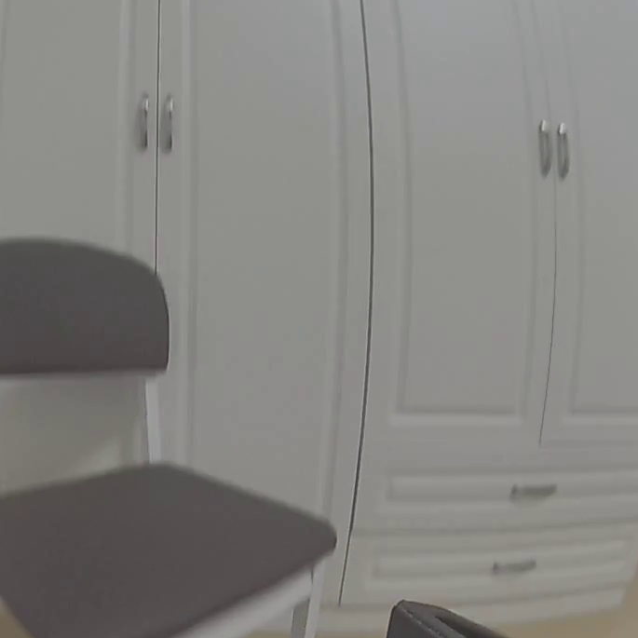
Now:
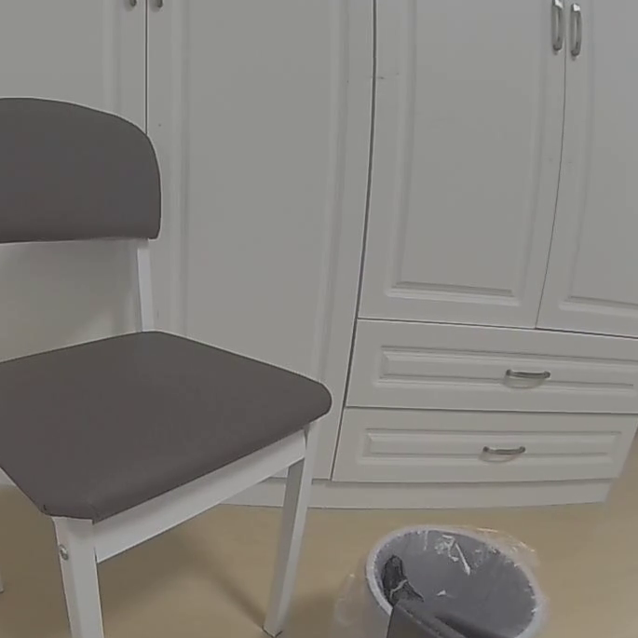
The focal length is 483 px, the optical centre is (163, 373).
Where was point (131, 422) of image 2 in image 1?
[138, 565]
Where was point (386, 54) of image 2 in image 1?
[382, 189]
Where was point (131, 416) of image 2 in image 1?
[138, 559]
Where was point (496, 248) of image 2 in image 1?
[495, 368]
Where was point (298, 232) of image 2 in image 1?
[302, 363]
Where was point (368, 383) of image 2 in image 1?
[374, 508]
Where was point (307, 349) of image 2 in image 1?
[313, 479]
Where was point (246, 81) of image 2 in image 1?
[250, 220]
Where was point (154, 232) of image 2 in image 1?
[162, 365]
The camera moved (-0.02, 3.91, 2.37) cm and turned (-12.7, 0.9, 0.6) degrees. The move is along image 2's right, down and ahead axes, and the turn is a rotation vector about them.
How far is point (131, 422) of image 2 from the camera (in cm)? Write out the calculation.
Same point in image 1: (138, 565)
Lens distortion: too large to triangulate
Depth ~ 48.6 cm
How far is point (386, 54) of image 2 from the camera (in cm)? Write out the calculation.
Same point in image 1: (382, 189)
Lens distortion: too large to triangulate
Depth ~ 70.4 cm
